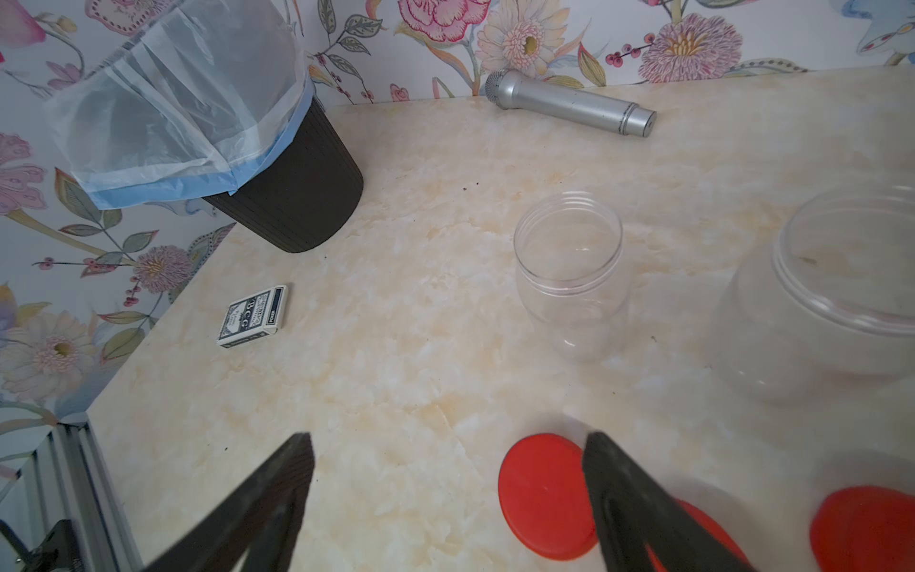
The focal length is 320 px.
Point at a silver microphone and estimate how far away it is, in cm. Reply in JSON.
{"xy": [516, 92], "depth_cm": 43.7}
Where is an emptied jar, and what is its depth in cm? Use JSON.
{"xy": [554, 287], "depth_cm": 18.1}
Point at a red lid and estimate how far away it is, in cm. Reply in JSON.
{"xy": [544, 501], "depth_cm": 20.8}
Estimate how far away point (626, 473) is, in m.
0.076
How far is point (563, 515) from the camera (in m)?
0.202
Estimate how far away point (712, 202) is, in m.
0.292
